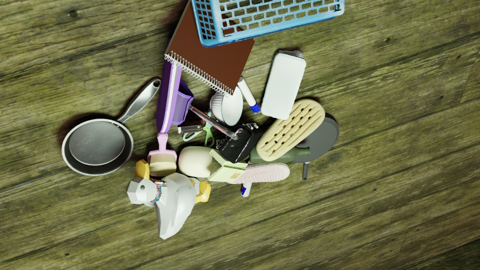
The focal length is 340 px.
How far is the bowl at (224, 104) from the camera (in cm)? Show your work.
Edge pixels: (236, 86), (236, 124)
True span across the view ≈ 10.8 cm
Apparent span = 124 − 86 = 38 px
Distance from the camera = focal length × true span / apparent span = 340 × 10.8 / 38 = 96.6 cm
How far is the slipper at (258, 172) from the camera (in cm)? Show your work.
Edge pixels: (227, 181), (285, 178)
True span across the view ≈ 21.0 cm
Apparent span = √((285 − 227)² + (181 − 178)²) = 58 px
Distance from the camera = focal length × true span / apparent span = 340 × 21.0 / 58 = 123.1 cm
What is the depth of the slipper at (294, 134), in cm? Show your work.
Edge pixels: (260, 157), (319, 103)
True span across the view ≈ 26.3 cm
Apparent span = √((319 − 260)² + (157 − 103)²) = 80 px
Distance from the camera = focal length × true span / apparent span = 340 × 26.3 / 80 = 111.8 cm
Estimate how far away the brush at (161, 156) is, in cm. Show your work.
Edge pixels: (162, 133), (162, 176)
True span across the view ≈ 13.2 cm
Apparent span = 176 − 133 = 43 px
Distance from the camera = focal length × true span / apparent span = 340 × 13.2 / 43 = 104.4 cm
